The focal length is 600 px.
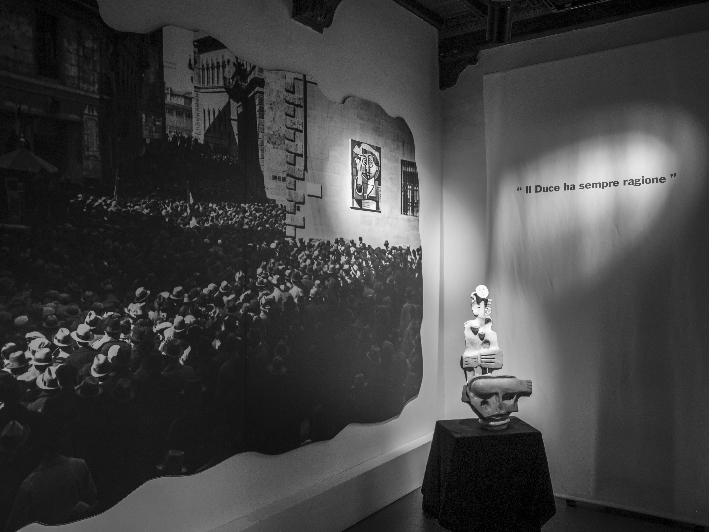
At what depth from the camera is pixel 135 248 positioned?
95.5 inches

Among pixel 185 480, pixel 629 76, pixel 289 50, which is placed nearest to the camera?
pixel 185 480

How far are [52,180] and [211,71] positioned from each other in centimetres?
97

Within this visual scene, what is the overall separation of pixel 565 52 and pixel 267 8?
7.26 feet

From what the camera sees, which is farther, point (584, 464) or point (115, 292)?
point (584, 464)

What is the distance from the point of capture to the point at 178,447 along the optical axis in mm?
2609

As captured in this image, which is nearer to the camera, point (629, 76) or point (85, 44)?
point (85, 44)

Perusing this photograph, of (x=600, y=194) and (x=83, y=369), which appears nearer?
(x=83, y=369)

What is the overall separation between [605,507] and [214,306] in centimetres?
293

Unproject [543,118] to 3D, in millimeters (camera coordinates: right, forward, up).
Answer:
(1318, 4176, 1030)

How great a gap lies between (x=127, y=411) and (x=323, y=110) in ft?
6.53

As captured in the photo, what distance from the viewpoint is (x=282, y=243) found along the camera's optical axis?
317 centimetres

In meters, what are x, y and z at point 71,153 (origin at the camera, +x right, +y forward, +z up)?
(-1.04, 2.20, 0.41)

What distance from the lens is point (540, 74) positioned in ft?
13.8

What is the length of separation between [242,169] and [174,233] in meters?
0.53

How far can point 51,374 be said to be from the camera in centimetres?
215

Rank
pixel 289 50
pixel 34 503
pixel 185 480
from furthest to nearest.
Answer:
pixel 289 50
pixel 185 480
pixel 34 503

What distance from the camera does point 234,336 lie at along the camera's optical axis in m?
2.87

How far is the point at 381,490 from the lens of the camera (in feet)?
12.7

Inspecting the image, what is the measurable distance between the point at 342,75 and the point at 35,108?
78.5 inches

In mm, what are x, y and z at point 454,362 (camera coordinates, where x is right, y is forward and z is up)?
(776, 4668, -751)

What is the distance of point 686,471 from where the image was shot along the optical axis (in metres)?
3.66

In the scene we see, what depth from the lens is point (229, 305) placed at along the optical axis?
9.33ft
